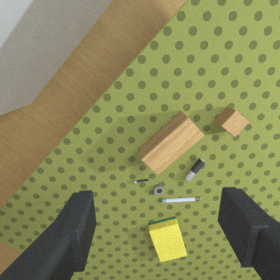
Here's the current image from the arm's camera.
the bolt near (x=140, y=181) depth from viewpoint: 0.393 m
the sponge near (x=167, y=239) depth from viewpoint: 0.427 m
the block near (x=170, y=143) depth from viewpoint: 0.315 m
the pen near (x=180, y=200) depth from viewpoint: 0.412 m
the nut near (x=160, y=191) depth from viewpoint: 0.405 m
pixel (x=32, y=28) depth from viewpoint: 0.497 m
